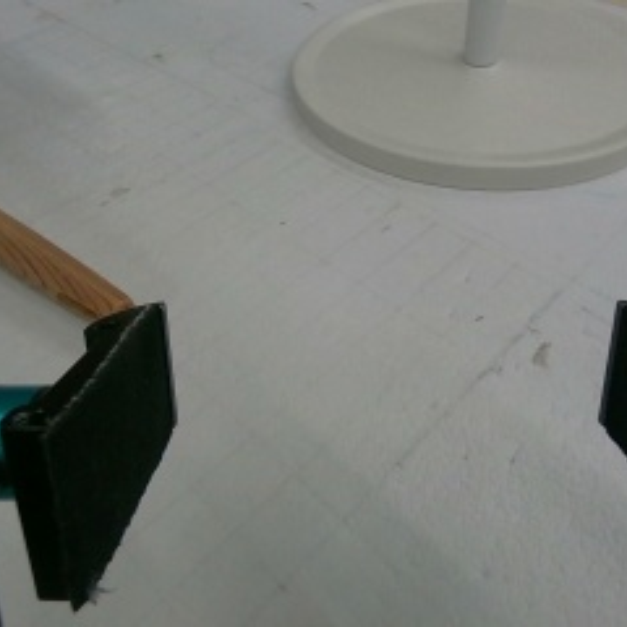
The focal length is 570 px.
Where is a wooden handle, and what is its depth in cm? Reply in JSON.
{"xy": [11, 244], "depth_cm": 21.6}
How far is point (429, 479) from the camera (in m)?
0.17
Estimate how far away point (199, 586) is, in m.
0.15
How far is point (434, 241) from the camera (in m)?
0.23
